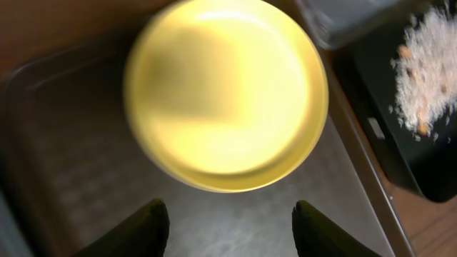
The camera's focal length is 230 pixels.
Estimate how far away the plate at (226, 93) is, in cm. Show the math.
Actual size: about 19.5 cm
Edge pixels: (124, 96), (327, 96)
Size in pixels = 327 - 124 = 203 px
Depth = focal length * actual size / size in pixels = 230 * 19.5 / 203 = 22.1 cm
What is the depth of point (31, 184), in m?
0.194
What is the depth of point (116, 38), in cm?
21.7
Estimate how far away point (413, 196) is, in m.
0.271
